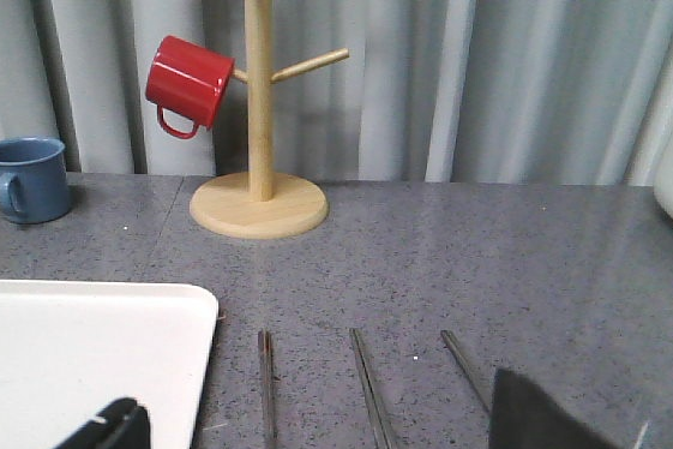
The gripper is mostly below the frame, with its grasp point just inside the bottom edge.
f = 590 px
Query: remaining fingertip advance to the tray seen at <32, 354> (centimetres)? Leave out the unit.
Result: 28.1
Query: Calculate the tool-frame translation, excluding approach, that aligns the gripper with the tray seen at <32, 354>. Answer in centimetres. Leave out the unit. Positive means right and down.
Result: (-20.6, 13.3)
